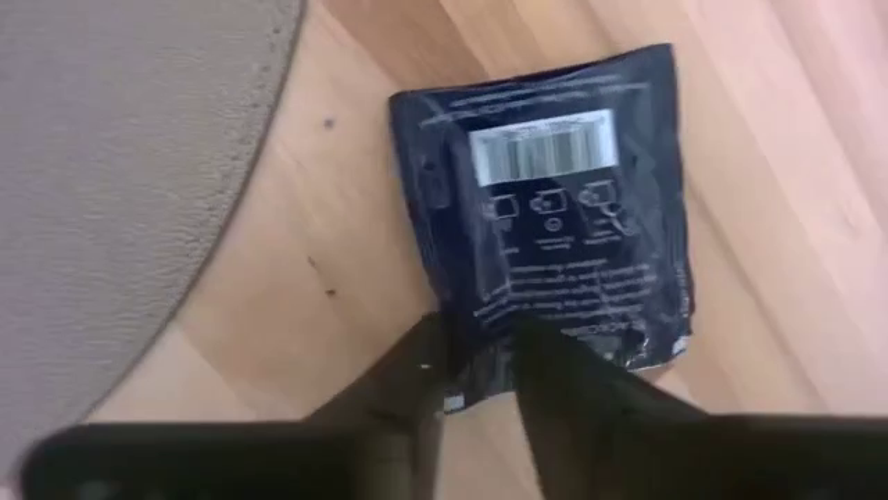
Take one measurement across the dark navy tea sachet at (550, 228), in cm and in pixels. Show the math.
True span: about 5.7 cm
Opposite edges: (420, 253), (684, 204)
Span in the image = sqrt((684 - 420)^2 + (253 - 204)^2) = 269 px
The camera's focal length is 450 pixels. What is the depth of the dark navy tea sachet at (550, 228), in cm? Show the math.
Distance from the camera = focal length * true span / span in the image = 450 * 5.7 / 269 = 9.5 cm
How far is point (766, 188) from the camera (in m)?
0.107
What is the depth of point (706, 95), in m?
0.102
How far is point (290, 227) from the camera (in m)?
0.099
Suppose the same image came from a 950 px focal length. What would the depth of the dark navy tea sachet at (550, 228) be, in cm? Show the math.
Distance from the camera = focal length * true span / span in the image = 950 * 5.7 / 269 = 20.1 cm
